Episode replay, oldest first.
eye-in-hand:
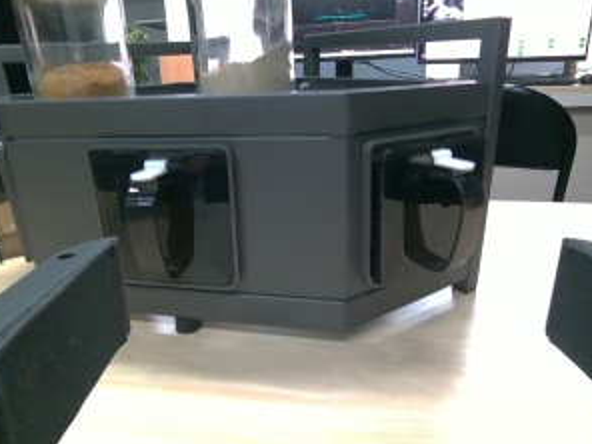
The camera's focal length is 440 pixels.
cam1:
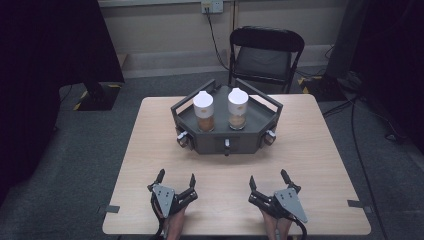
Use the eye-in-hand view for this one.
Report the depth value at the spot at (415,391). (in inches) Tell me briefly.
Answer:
Roughly 7.8 inches.
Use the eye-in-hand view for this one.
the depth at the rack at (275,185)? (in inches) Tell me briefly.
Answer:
8.5 inches, roughly.
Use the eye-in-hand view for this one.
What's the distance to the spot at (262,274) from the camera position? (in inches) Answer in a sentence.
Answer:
It's roughly 9.1 inches from the lens.
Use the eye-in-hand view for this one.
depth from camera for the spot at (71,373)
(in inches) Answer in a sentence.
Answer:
That's 2.9 inches.
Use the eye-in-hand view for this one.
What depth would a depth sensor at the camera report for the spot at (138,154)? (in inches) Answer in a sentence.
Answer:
It's roughly 9.0 inches from the lens.
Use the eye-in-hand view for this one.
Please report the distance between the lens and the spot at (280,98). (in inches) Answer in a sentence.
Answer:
The spot at (280,98) sits about 8.0 inches away.
